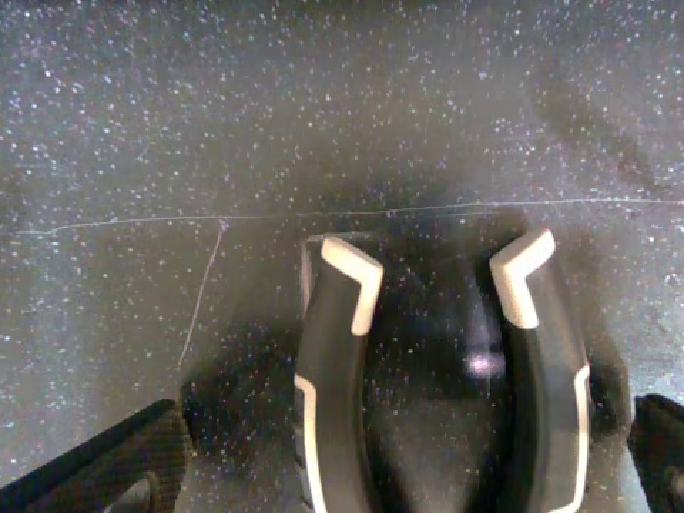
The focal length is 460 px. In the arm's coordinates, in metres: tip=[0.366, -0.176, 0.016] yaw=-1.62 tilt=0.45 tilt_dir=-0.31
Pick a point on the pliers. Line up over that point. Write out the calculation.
Pliers: at (327, 355)
Going straight down, the gripper lands at: (399, 424)
Error right in the picture ≈ -0.014 m
Error up in the picture ≈ 0.018 m
Picture right, in the arm's axes = (cos(yaw), sin(yaw)) = (cos(-1.62), sin(-1.62)) = (-0.049, -0.999)
Picture up, in the arm's axes = (-sin(yaw), cos(yaw)) = (0.999, -0.049)
Move = error right · picture right + error up · picture up = -0.014 · (-0.049, -0.999) + 0.018 · (0.999, -0.049) = (0.019, 0.013) m
Target = tip + move = (0.366, -0.176) + (0.019, 0.013) = (0.385, -0.163) m
Distance to move = √(0.019² + 0.013²) = 0.023 m
Lined up before moving (within 0.02 m)? 0.023 ≥ 0.02, so no
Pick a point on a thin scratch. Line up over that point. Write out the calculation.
Thin scratch: at (619, 200)
Going straight down, the gripper lands at: (399, 424)
Error right in the picture ≈ 0.046 m
Error up in the picture ≈ 0.048 m
Picture right, in the arm's axes = (cos(yaw), sin(yaw)) = (cos(-1.62), sin(-1.62)) = (-0.049, -0.999)
Picture up, in the arm's axes = (-sin(yaw), cos(yaw)) = (0.999, -0.049)
Move = error right · picture right + error up · picture up = 0.046 · (-0.049, -0.999) + 0.048 · (0.999, -0.049) = (0.046, -0.048) m
Target = tip + move = (0.366, -0.176) + (0.046, -0.048) = (0.412, -0.224) m
Distance to move = √(0.046² + (-0.048)²) = 0.066 m
Lined up before moving (within 0.02 m)? 0.066 ≥ 0.02, so no
